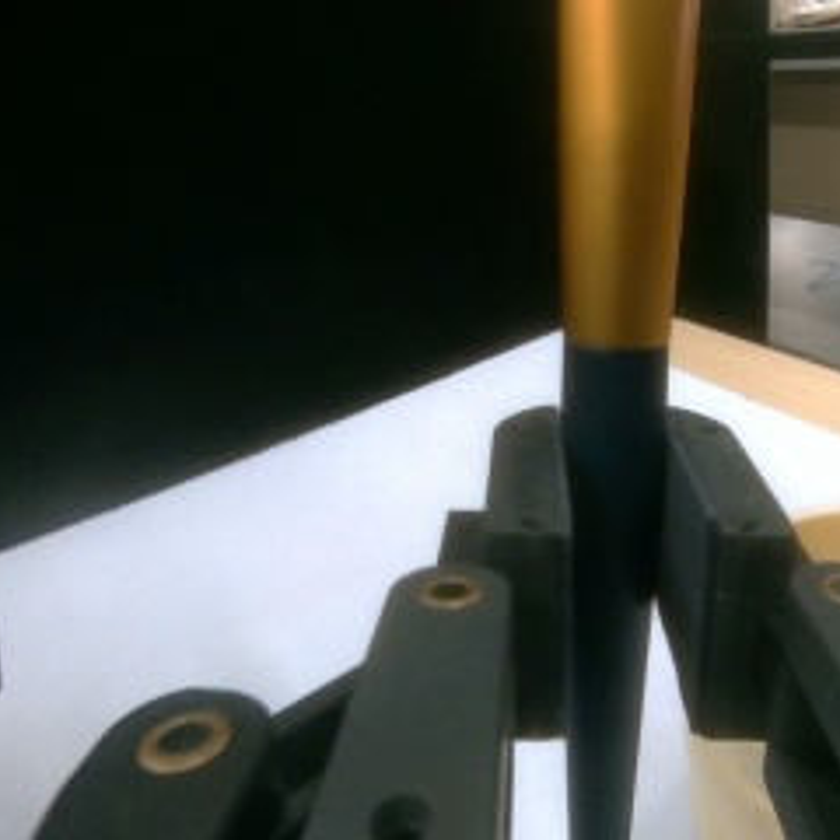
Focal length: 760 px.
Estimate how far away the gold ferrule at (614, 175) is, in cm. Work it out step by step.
True size ~ 1.1 cm
Opposite edges: (561, 175), (684, 175)
Apparent size = 684 - 561 = 123 px
Distance from the camera = focal length * true size / apparent size = 760 * 1.1 / 123 = 6.8 cm
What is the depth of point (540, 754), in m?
0.284
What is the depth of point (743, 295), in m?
1.318
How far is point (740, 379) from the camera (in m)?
0.553
